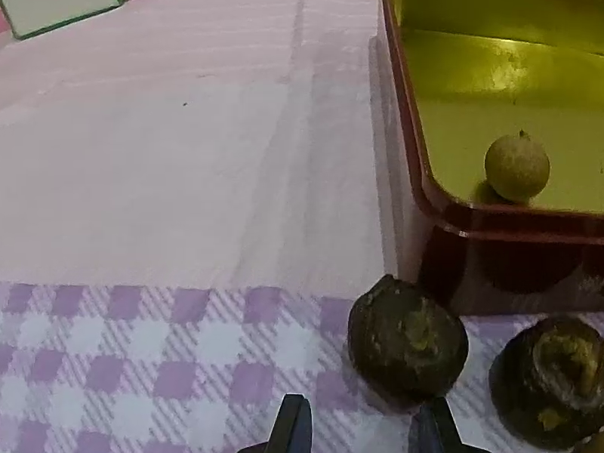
Suppose the fingers open to 58 mm. Is the dark wrinkled fruit @ <407, 344> narrow enough to slip between them?
A) Yes
B) No
=> A
which way would the dark wrinkled fruit @ <407, 344> have to go, left or right, to be in the middle of the frame horizontally?
A) right
B) left
=> B
